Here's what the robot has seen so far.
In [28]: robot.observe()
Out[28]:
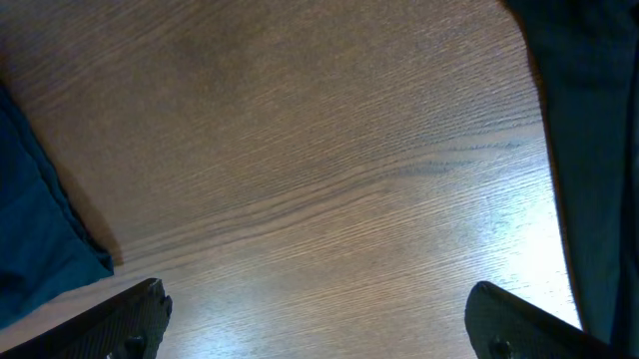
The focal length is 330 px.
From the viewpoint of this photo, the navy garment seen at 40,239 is 31.6 cm away.
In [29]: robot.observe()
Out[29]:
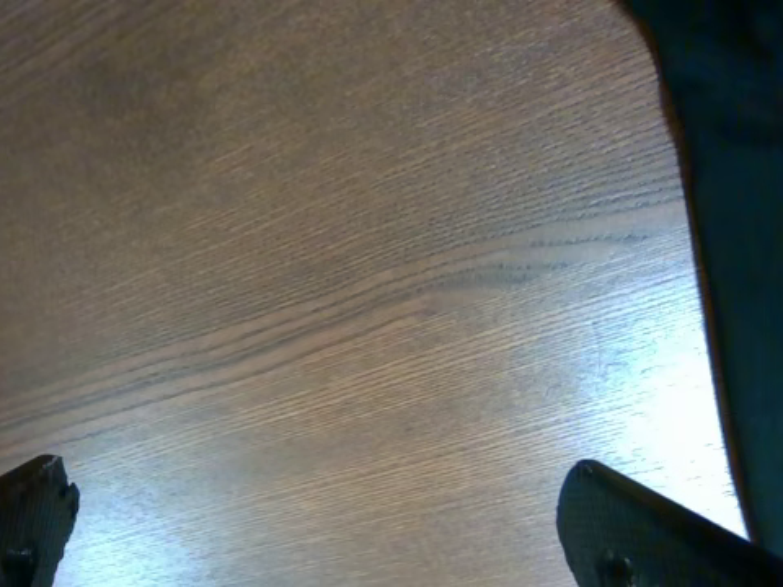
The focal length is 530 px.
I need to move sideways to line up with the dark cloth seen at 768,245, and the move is 18.3 cm to the right.
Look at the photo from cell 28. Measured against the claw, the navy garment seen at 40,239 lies left.
